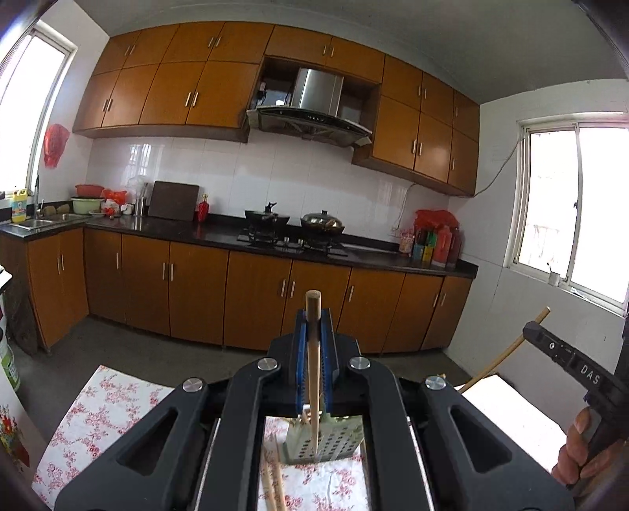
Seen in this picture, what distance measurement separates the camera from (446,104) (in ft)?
5.16

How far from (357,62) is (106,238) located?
7.050ft

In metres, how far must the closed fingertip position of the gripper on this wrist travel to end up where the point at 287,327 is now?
1.46

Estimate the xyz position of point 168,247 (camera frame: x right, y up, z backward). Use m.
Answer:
(-0.853, 0.046, -1.249)

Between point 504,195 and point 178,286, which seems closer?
point 178,286

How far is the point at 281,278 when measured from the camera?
4.685 ft

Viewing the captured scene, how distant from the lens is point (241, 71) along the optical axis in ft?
4.10

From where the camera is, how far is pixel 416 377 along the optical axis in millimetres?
1524

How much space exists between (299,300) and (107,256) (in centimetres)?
132.7

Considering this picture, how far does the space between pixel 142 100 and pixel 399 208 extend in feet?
7.62

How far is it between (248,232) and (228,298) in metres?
0.49

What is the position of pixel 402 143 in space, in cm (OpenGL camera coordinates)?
(66.3, 83.4, -158.7)

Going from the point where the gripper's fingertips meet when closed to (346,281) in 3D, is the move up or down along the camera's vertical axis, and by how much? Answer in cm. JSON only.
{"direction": "down", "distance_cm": 12.6}

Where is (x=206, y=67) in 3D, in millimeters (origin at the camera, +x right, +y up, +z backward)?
(-750, 1313, -1186)

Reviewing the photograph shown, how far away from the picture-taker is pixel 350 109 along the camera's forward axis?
180.4 centimetres

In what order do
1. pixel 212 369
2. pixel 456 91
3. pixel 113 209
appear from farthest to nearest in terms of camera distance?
pixel 456 91 > pixel 113 209 > pixel 212 369

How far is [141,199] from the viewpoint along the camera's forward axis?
1.55 meters

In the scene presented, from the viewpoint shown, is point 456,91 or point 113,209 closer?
point 113,209

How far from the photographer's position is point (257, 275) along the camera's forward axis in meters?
1.40

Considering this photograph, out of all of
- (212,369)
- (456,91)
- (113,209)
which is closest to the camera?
(212,369)

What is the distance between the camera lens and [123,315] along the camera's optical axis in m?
1.27

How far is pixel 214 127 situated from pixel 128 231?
870 mm

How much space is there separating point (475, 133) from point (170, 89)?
2561 mm

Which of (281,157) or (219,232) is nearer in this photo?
(219,232)

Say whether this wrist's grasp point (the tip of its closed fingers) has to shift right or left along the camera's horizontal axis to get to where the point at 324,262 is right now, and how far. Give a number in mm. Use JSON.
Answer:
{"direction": "right", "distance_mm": 63}

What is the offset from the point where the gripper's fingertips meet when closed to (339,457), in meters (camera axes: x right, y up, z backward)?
(0.046, -0.329, -0.193)

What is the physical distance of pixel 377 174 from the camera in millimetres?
1982
